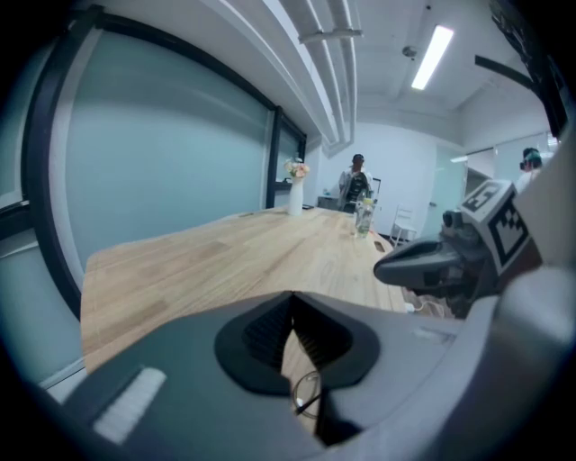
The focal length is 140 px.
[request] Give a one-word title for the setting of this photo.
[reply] Room
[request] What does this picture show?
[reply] A fisheye view past a gripper shows a long wooden table with a vase of flowers on it, beside frosted glass panels in a white room, with a person standing in the background.
[request] The wooden table near (226, 262) and pixel (302, 271): distance? Use a full sentence.
[reply] Pixel (302, 271) lies at a distance from the wooden table near (226, 262) of about 7.5 inches.
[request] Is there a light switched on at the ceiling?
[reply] Yes, a bright long one.
[request] What is the distance between the camera and the wooden table near (226, 262)? Use a full sentence.
[reply] The z-distance from the camera to the wooden table near (226, 262) is 12.4 inches.
